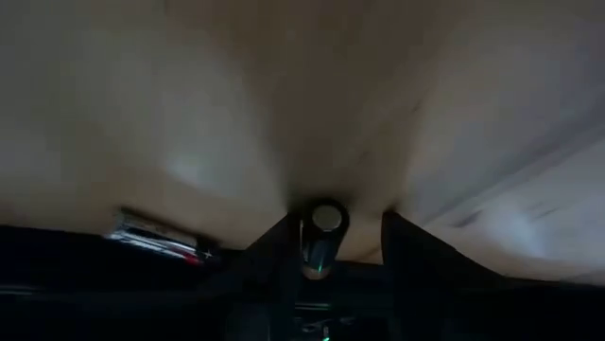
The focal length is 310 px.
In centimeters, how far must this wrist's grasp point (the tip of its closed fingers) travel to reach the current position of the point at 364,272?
5.5

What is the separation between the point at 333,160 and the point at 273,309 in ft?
0.12

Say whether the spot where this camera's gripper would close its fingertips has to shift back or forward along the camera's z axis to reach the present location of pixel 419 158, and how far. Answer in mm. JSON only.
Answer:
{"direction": "back", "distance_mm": 34}

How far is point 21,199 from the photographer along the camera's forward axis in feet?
0.31

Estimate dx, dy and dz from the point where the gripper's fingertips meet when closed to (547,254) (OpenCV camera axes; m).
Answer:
(0.098, 0.018, 0.028)

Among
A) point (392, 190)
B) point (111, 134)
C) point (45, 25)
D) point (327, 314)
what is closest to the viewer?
point (45, 25)

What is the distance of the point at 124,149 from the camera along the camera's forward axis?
0.07 metres

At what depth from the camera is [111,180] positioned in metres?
0.08

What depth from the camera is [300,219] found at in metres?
0.10

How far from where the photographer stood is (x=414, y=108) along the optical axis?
6.1 centimetres

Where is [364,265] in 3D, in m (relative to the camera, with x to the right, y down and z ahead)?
(0.029, 0.045, 0.150)

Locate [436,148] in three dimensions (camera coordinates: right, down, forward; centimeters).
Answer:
(3.1, -0.6, 7.2)

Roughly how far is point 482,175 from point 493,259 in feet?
0.27

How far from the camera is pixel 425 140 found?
2.75 inches

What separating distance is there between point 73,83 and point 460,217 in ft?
0.36

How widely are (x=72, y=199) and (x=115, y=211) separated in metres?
0.01

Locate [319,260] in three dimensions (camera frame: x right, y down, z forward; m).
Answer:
(0.005, 0.030, 0.105)

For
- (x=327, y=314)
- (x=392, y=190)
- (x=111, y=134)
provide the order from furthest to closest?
(x=327, y=314), (x=392, y=190), (x=111, y=134)

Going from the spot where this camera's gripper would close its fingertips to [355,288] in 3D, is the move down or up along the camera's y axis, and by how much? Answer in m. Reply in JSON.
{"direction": "down", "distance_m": 0.038}

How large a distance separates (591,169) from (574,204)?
2.2 centimetres

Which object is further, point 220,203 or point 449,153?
point 220,203

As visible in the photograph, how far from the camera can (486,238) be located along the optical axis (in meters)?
0.12

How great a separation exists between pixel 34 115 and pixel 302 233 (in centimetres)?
7.4

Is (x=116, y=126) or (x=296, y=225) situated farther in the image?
(x=296, y=225)

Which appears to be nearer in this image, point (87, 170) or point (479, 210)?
point (87, 170)

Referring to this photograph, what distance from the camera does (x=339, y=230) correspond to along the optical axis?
0.10m

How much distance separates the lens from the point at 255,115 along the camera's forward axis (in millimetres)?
63
